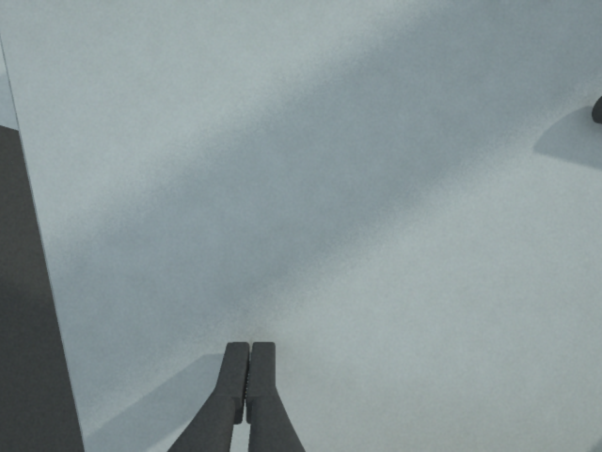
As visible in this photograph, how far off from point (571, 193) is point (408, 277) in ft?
0.209

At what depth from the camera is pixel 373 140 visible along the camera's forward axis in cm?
16.3

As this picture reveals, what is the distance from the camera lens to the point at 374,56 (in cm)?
16.2

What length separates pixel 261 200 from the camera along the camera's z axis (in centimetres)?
16.4

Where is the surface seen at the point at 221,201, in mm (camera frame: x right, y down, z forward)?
(-30, -9, 164)

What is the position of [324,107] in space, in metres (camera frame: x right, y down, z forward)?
(0.008, -0.043, 0.163)

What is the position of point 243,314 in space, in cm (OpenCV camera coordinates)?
(-2.2, 3.3, 16.5)

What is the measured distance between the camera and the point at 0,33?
16.2 centimetres

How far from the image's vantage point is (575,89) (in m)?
0.162

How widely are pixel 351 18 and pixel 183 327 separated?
0.428 feet

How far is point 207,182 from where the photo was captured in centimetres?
16.4

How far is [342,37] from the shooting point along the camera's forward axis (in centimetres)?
16.2

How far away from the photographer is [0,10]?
0.531ft

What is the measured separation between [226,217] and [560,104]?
125mm

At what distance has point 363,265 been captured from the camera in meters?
0.164
